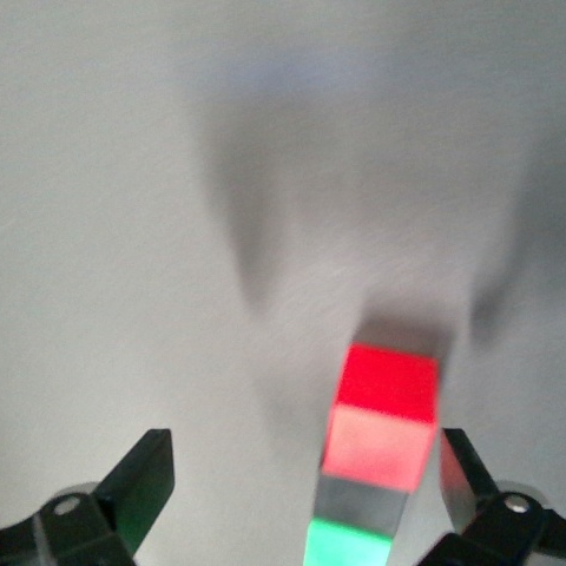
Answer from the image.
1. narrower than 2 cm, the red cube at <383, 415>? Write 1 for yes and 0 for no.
0
